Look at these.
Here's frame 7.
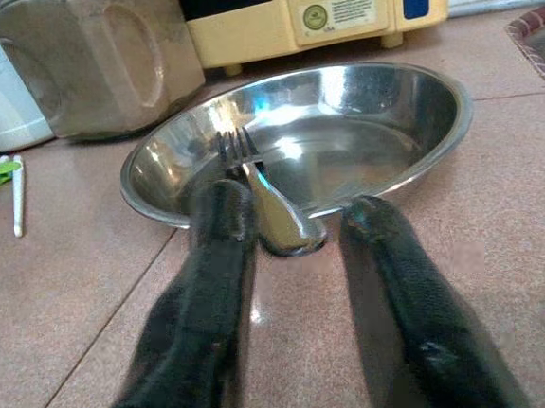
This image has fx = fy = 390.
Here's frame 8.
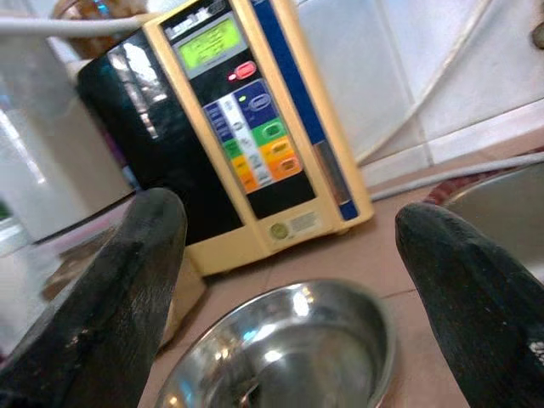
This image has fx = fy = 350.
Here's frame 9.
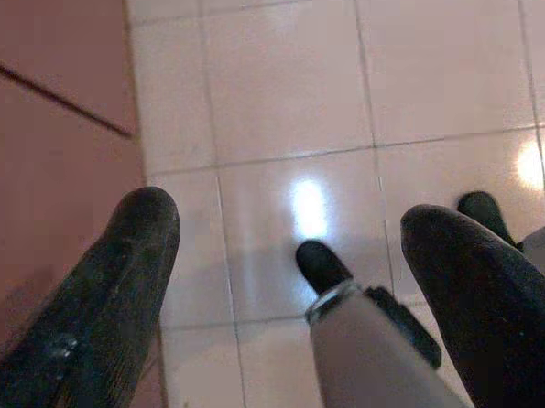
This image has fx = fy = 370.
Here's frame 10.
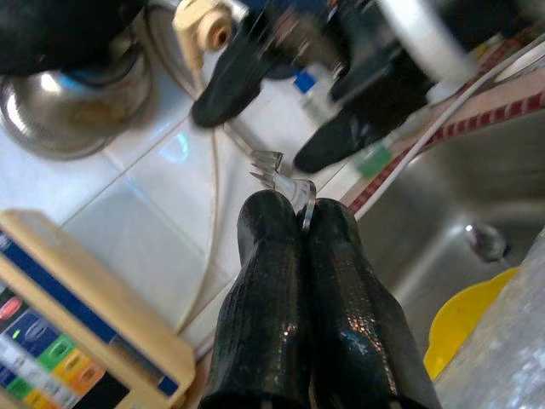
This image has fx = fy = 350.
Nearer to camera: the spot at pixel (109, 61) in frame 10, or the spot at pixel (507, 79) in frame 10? the spot at pixel (109, 61) in frame 10
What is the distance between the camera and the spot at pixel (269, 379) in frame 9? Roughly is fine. 652 mm
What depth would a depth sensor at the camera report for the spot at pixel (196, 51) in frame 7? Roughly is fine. 353 mm
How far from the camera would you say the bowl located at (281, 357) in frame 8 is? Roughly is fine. 261 mm
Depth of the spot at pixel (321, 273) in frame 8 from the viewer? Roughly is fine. 347 mm
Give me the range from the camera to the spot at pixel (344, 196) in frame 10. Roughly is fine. 591 mm
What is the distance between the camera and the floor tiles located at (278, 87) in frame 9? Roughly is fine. 662 mm
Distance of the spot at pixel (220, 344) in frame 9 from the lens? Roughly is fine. 657 mm
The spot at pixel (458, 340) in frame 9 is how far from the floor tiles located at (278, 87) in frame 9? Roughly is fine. 631 mm
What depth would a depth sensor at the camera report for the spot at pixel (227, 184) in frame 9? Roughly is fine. 662 mm
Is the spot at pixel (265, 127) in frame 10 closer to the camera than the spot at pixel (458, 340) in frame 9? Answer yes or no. no
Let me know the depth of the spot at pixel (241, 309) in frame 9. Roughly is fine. 657 mm
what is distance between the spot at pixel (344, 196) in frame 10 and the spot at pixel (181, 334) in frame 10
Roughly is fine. 346 mm
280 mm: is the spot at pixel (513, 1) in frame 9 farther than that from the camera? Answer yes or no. yes
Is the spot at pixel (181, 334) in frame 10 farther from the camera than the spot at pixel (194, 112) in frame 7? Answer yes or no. yes
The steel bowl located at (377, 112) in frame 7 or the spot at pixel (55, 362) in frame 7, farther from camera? the steel bowl located at (377, 112) in frame 7
